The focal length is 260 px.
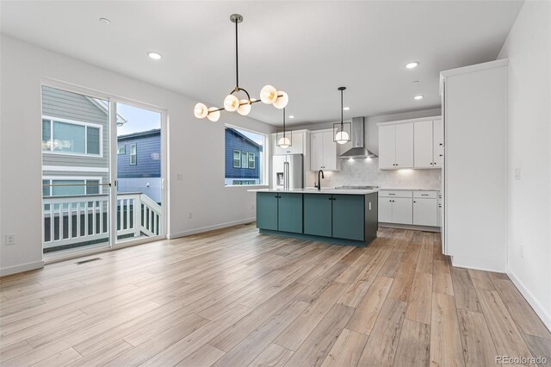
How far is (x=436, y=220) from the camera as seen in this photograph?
17.0 feet

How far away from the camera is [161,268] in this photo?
10.3 feet

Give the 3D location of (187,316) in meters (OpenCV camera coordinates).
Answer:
(-0.69, 1.04, 2.01)

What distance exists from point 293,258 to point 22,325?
2.65 m

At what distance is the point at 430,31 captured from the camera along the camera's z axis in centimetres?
285

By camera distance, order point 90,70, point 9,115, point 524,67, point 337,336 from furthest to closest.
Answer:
point 90,70 → point 9,115 → point 524,67 → point 337,336

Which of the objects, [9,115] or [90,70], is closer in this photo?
[9,115]

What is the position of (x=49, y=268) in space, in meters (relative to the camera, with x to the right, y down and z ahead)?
(-2.79, 1.05, 3.17)

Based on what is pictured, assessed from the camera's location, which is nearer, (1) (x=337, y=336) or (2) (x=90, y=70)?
(1) (x=337, y=336)

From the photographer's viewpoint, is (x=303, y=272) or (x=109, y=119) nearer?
(x=303, y=272)

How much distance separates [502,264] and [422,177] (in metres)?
3.24

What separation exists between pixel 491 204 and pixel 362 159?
12.5ft

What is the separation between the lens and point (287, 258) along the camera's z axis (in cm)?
350

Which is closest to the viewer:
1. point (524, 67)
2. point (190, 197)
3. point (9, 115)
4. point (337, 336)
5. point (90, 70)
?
point (337, 336)

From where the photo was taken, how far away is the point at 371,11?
98.7 inches

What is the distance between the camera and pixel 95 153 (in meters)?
3.87

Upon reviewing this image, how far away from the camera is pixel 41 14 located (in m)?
2.57

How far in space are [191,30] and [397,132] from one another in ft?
15.8

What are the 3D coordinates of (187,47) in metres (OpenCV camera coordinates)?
(-1.10, -1.69, 3.20)

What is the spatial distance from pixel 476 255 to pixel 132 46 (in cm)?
490

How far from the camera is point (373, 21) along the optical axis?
2672 mm

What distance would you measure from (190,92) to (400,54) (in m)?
3.57

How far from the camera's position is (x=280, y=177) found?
279 inches
